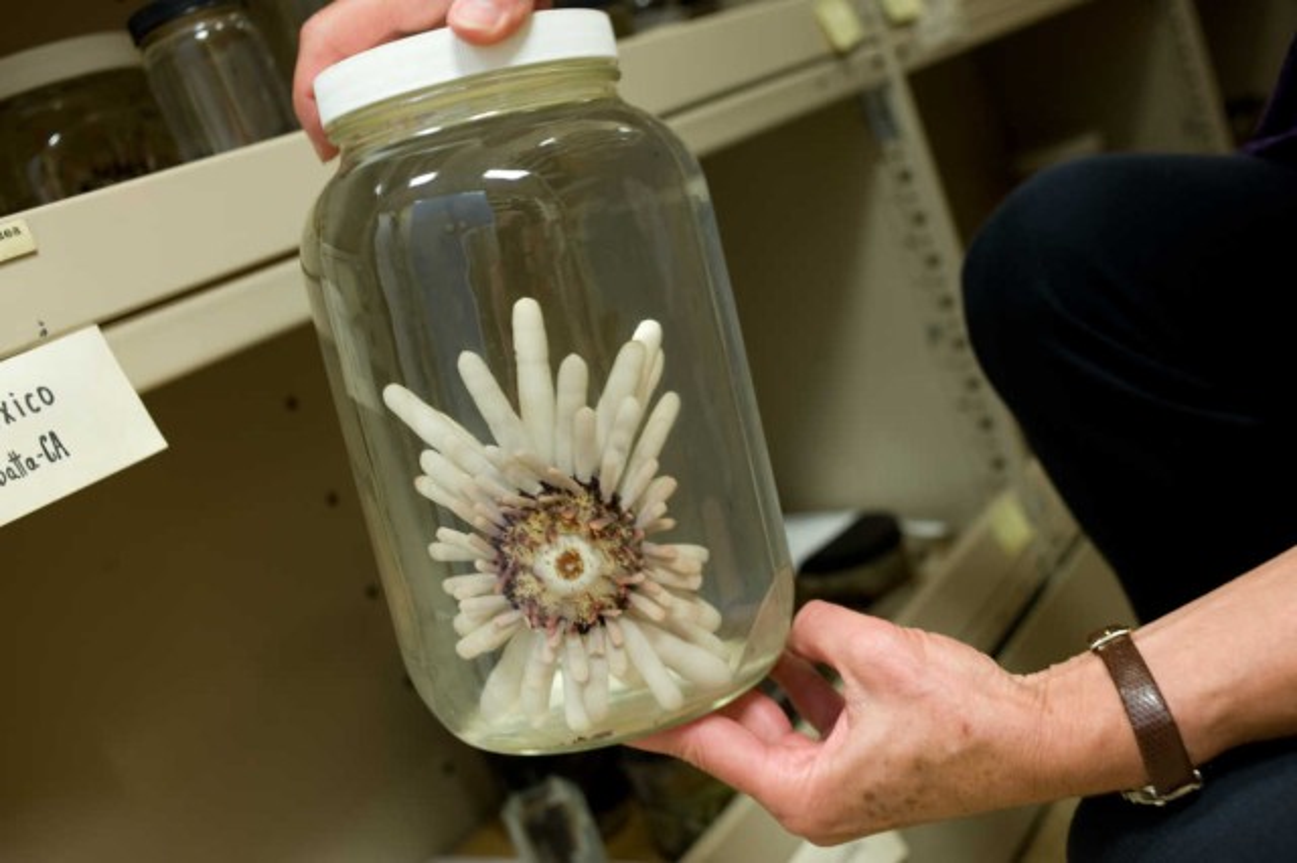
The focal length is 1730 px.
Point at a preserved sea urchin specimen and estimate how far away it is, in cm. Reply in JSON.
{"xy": [566, 533], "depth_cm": 58.6}
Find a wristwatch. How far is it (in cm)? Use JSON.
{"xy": [1148, 720], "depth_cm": 61.9}
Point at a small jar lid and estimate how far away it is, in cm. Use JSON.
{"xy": [456, 59], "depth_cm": 57.2}
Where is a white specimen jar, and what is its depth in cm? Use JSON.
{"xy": [546, 394], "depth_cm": 58.6}
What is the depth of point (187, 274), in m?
0.61
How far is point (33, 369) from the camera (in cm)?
56.9
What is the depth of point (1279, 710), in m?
0.61
